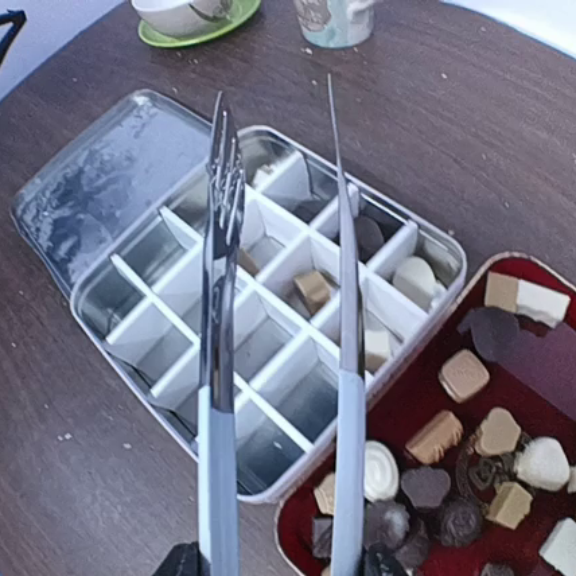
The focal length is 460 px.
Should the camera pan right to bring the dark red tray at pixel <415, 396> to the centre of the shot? Yes.
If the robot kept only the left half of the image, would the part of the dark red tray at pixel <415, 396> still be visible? No.
